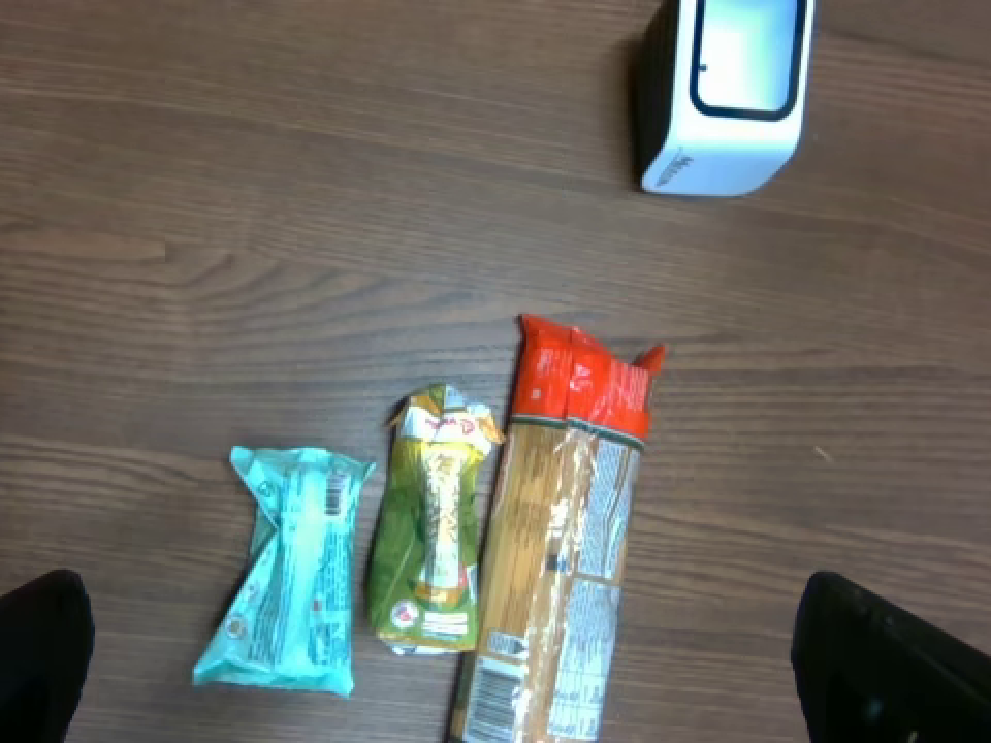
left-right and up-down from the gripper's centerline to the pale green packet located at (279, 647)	77 mm to the left, 201 mm down
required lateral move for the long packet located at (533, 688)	right
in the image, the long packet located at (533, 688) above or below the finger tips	below
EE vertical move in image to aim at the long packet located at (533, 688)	down
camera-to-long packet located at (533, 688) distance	349 mm
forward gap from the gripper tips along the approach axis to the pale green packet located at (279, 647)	172 mm
